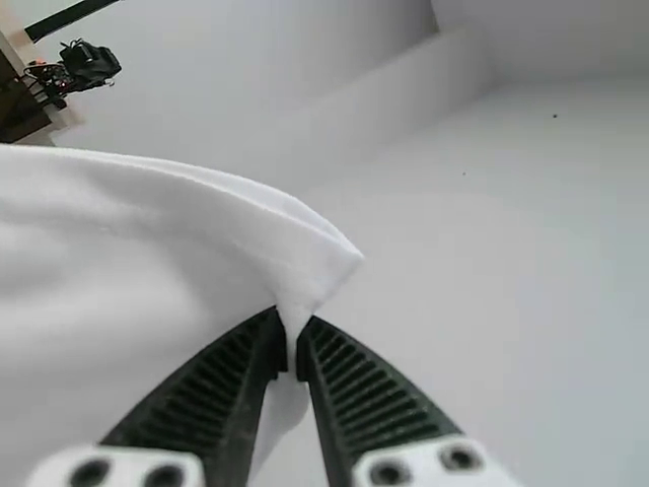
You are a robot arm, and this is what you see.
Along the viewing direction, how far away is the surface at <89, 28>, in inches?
40.4 in
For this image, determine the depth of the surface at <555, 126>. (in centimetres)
75.6 cm
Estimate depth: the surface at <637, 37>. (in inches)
30.9 in
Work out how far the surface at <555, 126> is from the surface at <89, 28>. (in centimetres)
97.4 cm
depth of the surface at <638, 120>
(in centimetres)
64.9 cm
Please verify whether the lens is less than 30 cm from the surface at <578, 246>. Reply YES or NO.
NO
